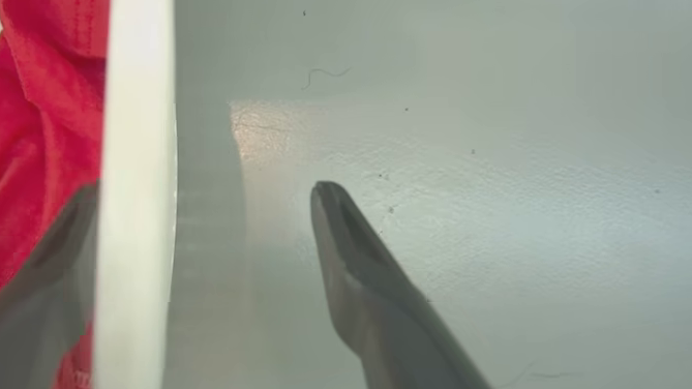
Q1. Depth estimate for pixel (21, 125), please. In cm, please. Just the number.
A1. 16.7

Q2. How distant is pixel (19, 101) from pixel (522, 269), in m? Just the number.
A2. 0.221

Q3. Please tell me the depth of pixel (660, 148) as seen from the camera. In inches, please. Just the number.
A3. 10.2

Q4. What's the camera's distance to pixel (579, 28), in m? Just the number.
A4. 0.255

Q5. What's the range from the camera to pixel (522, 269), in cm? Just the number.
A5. 24.6

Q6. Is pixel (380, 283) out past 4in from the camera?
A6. No

